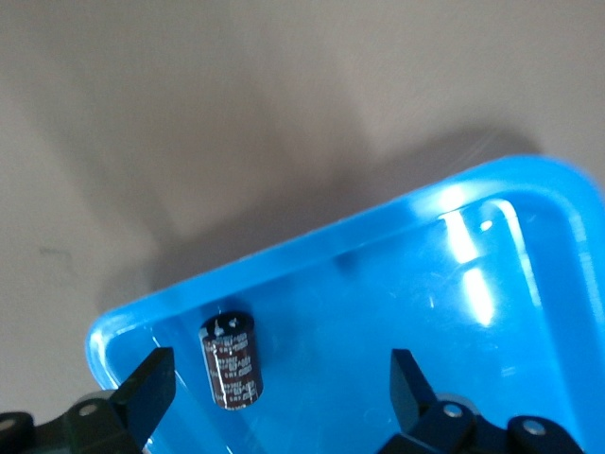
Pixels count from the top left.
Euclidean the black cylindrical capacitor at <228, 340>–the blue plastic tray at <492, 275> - 14.0 cm
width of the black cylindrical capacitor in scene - 2.7 cm
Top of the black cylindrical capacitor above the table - 2.8 cm
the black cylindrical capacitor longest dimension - 5.5 cm
